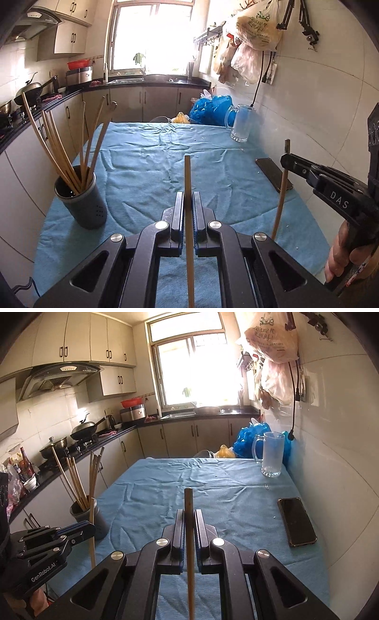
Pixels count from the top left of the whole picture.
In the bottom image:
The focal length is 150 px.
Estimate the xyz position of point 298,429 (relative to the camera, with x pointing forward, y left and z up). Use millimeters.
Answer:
(502, -522, 212)

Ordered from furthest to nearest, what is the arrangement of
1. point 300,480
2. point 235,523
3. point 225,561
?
point 300,480 > point 235,523 > point 225,561

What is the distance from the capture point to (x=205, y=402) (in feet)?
6.28

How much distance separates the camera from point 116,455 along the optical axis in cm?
137.1

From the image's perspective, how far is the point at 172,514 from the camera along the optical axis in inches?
15.18

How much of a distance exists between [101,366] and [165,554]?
2.00m

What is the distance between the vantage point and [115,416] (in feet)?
6.29

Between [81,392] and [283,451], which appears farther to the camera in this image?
[81,392]

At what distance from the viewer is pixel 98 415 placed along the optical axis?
1604 mm

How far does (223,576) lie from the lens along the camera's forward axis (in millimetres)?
56

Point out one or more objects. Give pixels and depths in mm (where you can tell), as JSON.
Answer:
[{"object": "black phone", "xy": [296, 521], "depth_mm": 277}, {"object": "glass mug", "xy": [272, 454]}]

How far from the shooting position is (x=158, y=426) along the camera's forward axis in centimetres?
160.7

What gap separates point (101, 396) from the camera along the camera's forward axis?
1339 millimetres

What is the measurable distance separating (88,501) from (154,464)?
0.39m

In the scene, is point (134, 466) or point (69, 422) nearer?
point (134, 466)

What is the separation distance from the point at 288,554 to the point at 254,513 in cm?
14.8

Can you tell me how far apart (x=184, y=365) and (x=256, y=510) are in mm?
2194

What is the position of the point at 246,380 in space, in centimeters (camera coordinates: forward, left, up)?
(141.3, -74.1, 117.6)
